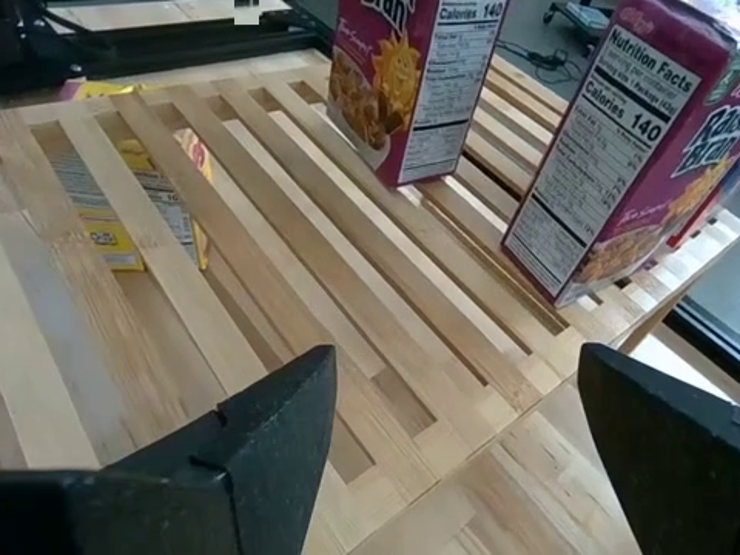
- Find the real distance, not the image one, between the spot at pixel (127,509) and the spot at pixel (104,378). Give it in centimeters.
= 14
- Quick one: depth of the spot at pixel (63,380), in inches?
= 7
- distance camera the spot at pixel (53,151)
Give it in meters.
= 0.24
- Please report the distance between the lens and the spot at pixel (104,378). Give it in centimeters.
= 17
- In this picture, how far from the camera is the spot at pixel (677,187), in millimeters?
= 183
